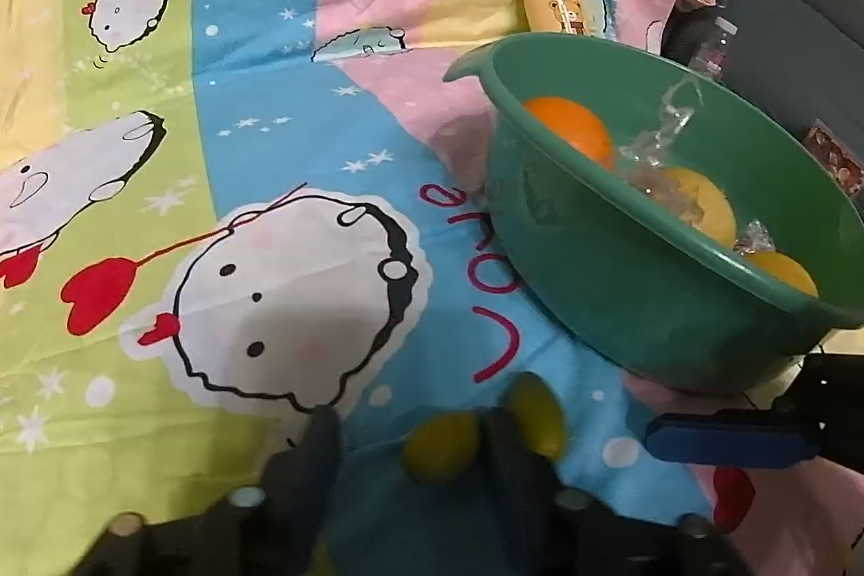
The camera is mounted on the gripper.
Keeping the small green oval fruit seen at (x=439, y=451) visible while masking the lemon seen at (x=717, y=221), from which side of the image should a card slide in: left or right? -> right
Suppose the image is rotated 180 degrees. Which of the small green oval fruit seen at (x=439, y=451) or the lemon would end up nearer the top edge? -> the small green oval fruit
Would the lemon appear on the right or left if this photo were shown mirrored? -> left
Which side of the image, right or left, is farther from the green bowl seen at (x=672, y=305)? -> left
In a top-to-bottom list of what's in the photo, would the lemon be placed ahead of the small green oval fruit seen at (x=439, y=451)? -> yes
